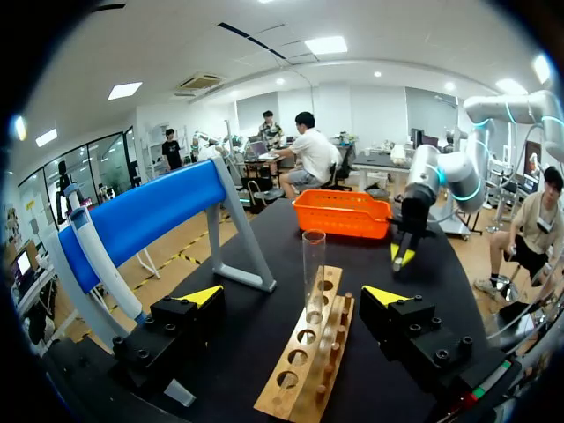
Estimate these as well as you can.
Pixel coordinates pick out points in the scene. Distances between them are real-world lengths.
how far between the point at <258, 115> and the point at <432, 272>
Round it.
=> About 627 centimetres
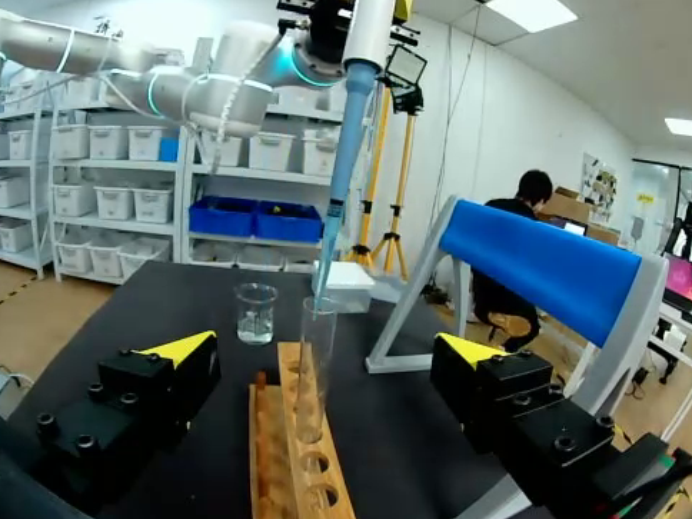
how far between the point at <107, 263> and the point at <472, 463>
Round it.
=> About 228 centimetres
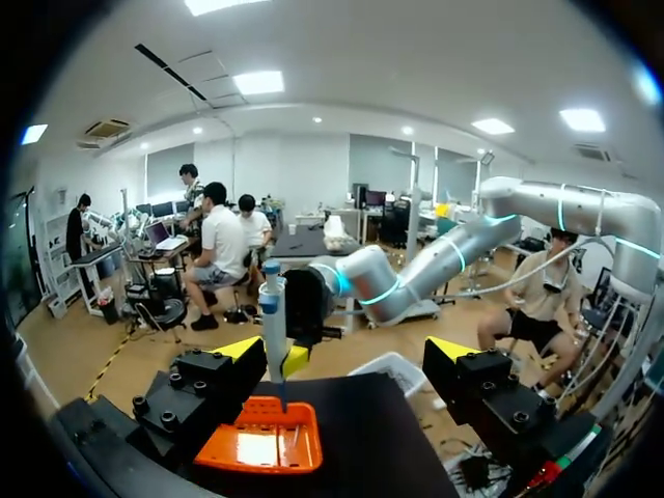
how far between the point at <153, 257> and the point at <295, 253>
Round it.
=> About 134 centimetres
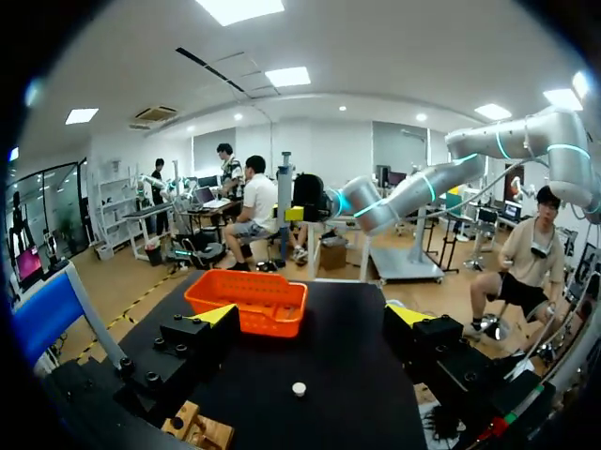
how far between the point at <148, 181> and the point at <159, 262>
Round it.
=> About 118 centimetres
